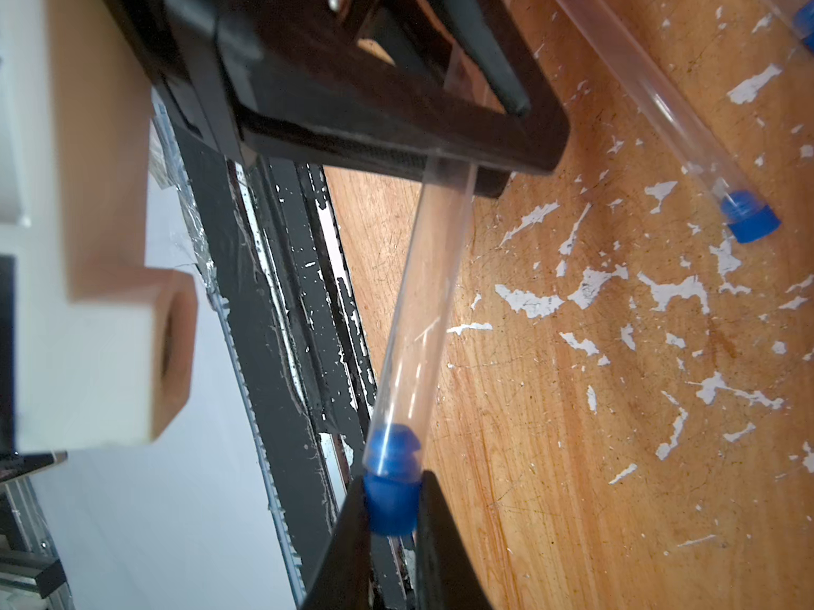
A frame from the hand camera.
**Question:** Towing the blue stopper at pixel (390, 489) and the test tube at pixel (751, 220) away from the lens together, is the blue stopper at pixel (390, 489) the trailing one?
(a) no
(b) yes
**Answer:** b

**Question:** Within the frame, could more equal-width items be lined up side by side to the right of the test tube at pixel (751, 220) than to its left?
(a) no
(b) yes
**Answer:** a

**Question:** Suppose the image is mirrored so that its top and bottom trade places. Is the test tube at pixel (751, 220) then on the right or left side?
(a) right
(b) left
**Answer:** a

